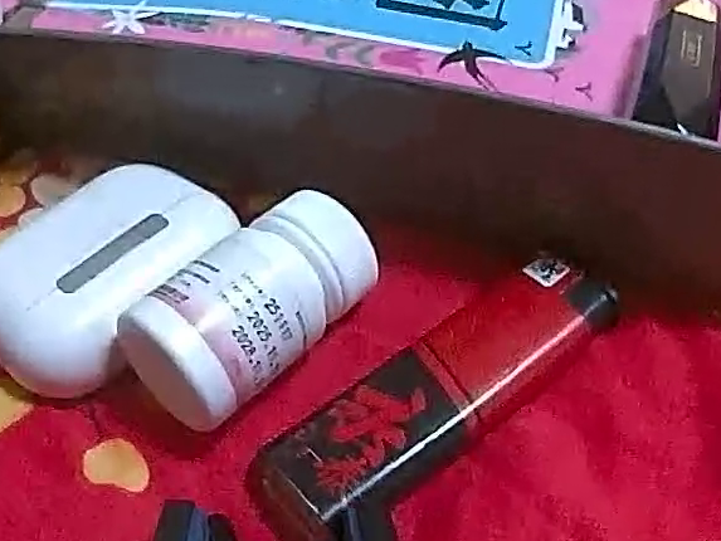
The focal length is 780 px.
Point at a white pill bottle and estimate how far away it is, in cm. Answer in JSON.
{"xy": [235, 316], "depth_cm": 13.5}
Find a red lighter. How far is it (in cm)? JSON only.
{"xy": [424, 407], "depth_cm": 13.7}
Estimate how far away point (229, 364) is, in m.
0.13
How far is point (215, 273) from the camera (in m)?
0.14
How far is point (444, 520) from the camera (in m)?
0.13
